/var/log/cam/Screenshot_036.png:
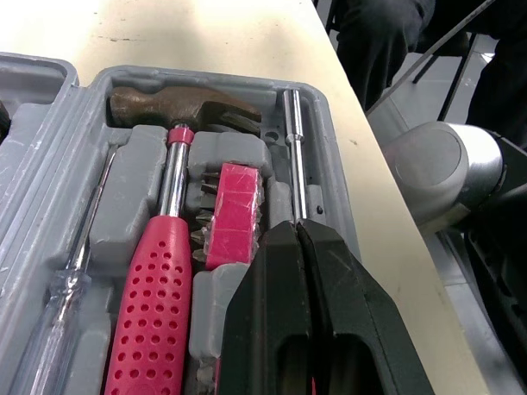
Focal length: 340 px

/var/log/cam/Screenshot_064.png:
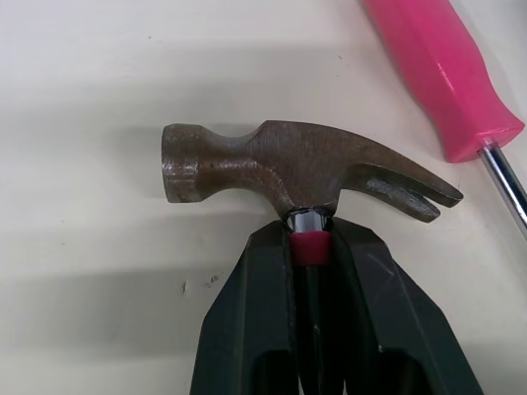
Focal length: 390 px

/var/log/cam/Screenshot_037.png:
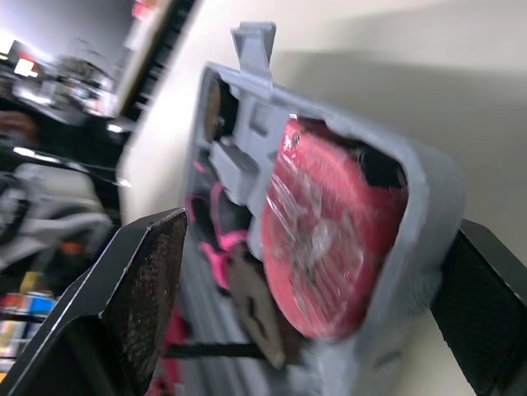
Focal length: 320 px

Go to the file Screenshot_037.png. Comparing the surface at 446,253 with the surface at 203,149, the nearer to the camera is the surface at 446,253.
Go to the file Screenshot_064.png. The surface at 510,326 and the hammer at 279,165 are 7.7cm apart.
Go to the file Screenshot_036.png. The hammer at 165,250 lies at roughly 11.8cm from the camera.
